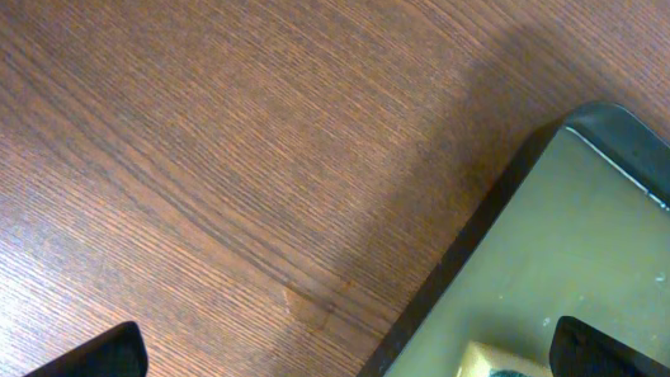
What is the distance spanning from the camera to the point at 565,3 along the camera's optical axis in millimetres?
233

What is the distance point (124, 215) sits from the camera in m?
0.219

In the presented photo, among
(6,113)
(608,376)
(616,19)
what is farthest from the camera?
(616,19)

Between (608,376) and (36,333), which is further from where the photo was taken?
(36,333)

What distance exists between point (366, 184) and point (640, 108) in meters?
0.172

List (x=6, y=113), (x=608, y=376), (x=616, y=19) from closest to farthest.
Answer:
(x=608, y=376) < (x=6, y=113) < (x=616, y=19)

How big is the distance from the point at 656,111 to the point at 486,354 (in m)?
0.178

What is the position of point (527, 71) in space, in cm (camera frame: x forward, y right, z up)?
(23.2, 11.0, 6.7)

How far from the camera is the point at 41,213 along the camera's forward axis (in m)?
0.216

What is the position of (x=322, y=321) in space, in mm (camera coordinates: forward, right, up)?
(228, -7, -74)

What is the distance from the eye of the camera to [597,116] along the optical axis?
0.656ft

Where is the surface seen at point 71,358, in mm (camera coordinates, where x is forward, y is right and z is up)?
(75, -47, -31)

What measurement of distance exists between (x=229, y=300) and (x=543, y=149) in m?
0.179

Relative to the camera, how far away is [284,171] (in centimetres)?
22.4

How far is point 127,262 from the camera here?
0.722 feet

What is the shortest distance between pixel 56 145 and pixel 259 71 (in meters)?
0.110

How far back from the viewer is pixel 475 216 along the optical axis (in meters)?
0.228

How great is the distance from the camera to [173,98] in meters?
0.219

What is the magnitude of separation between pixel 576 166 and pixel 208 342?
230 mm

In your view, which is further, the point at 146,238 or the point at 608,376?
the point at 146,238

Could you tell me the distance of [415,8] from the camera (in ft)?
0.744

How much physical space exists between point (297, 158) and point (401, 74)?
0.074 meters

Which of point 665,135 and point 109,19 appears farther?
point 665,135
